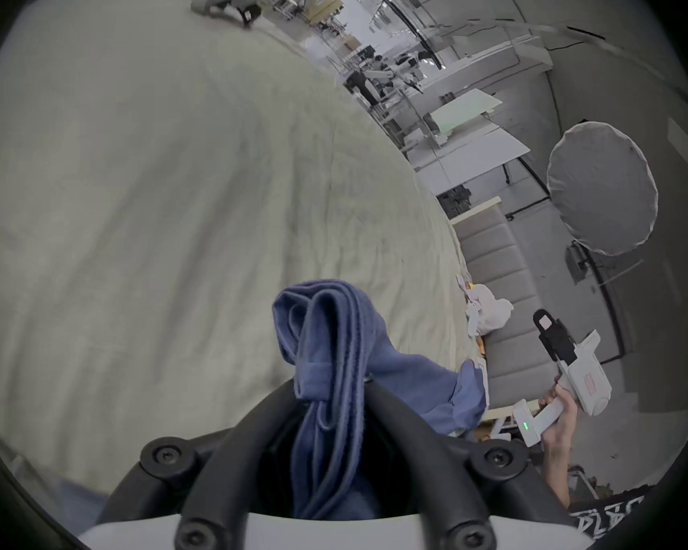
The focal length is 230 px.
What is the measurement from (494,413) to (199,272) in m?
1.20

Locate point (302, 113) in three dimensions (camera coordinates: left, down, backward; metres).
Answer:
(0.069, -0.278, -0.324)

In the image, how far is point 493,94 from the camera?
3761 mm

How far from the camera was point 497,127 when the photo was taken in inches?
100.09

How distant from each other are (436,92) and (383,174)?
18.842 feet

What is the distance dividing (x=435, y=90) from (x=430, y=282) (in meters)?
5.91

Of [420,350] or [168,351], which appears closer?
[168,351]

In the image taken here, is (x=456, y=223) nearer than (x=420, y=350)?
No

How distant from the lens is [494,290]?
3.386 feet

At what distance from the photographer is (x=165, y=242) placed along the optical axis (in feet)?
0.39

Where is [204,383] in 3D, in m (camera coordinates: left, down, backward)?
(0.086, 0.069, -0.115)

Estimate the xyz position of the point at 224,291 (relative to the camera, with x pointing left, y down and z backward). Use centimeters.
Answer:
(8.4, 1.2, -14.6)

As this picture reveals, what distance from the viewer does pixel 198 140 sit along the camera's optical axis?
154mm

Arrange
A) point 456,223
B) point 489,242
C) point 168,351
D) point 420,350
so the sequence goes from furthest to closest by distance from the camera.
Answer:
point 456,223 > point 489,242 > point 420,350 > point 168,351

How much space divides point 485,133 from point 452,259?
3294 mm

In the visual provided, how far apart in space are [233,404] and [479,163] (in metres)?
3.40

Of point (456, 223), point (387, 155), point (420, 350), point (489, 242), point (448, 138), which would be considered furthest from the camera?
point (448, 138)

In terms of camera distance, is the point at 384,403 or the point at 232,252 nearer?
the point at 384,403

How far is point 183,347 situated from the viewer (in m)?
0.11

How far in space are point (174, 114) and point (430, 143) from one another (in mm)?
4413

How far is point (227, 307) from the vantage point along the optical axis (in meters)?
0.14

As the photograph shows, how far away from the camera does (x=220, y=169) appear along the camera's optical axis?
0.17 m

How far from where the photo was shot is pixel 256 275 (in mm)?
171
